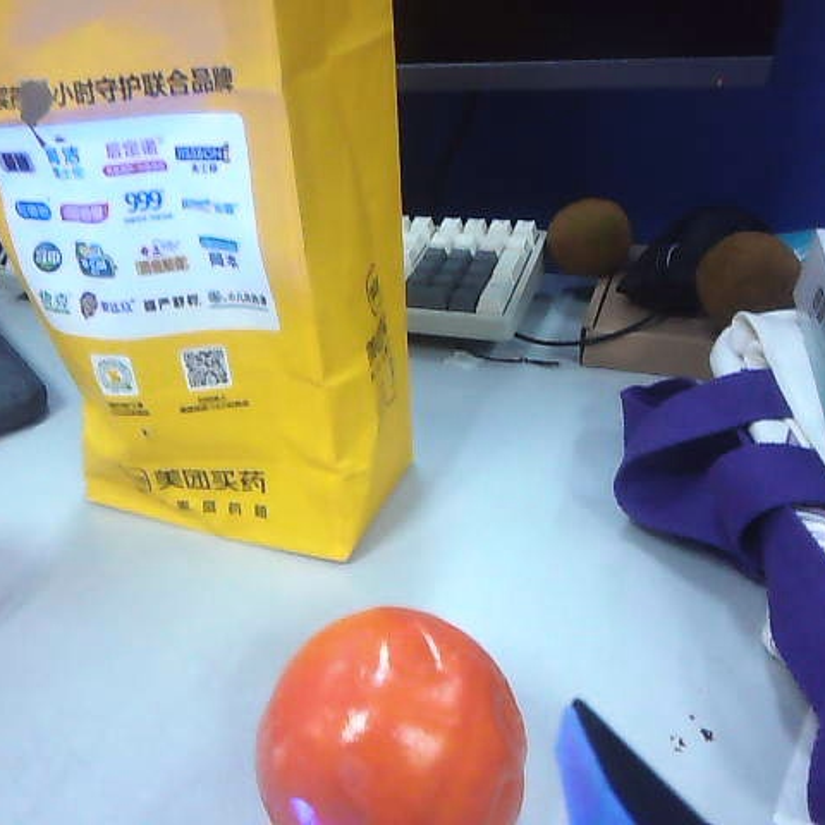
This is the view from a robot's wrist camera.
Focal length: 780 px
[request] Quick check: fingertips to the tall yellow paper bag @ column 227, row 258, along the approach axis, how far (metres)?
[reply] 0.225 m
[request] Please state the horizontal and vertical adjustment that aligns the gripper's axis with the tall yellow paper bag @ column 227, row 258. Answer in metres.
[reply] left 0.037 m / down 0.026 m
